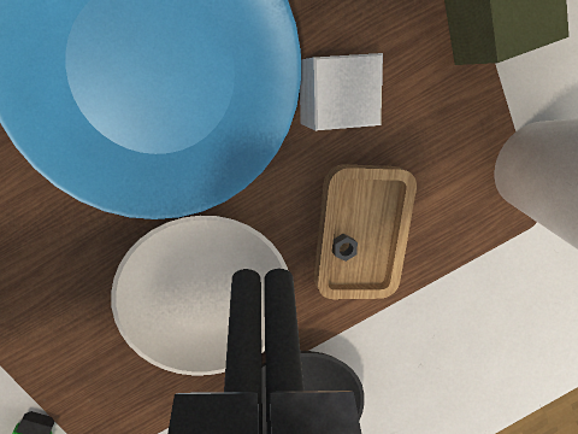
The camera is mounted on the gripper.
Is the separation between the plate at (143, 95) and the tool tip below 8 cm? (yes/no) no
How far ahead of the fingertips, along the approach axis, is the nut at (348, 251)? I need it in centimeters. The approach-axis offset between the TCP and the nut at (348, 251) is 12.3 cm.
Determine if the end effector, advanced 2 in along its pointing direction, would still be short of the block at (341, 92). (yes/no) yes
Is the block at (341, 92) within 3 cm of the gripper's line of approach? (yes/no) no
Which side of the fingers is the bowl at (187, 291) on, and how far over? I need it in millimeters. The arm's lateral step to align the jaws with the bowl at (187, 291) is 52 mm left.
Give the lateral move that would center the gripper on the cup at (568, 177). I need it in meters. Taken left-right from the claw, the cup at (568, 177) is located 0.171 m right.
